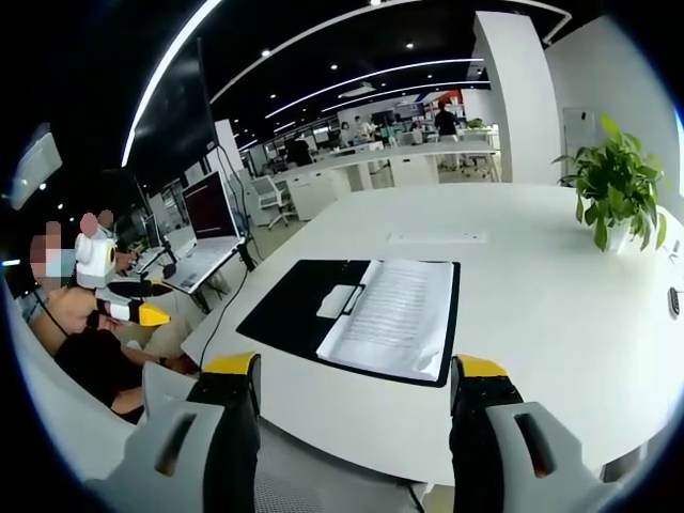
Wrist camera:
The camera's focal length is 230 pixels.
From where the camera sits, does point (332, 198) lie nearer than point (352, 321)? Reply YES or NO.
NO
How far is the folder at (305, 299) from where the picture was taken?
545 millimeters
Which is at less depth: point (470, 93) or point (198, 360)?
point (198, 360)
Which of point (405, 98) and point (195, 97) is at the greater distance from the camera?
point (405, 98)
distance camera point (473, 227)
625 millimeters
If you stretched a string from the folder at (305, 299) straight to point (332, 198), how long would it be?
2450 millimeters
